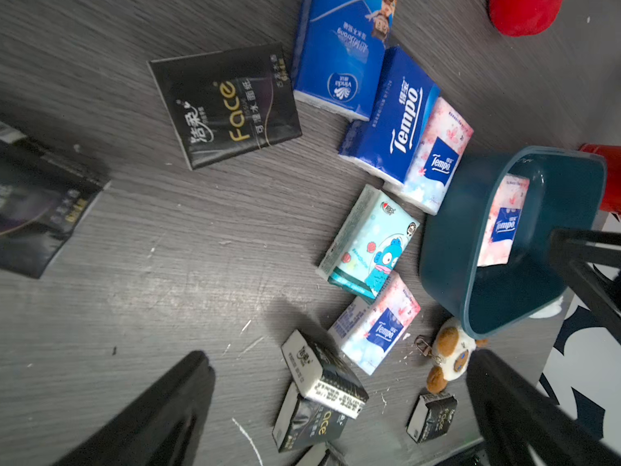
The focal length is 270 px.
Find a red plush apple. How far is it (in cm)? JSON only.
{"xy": [525, 3], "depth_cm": 22.1}
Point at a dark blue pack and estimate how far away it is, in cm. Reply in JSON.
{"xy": [380, 141], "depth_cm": 18.1}
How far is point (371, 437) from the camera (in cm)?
31.4
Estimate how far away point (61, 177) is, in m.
0.111
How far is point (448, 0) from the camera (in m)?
0.217
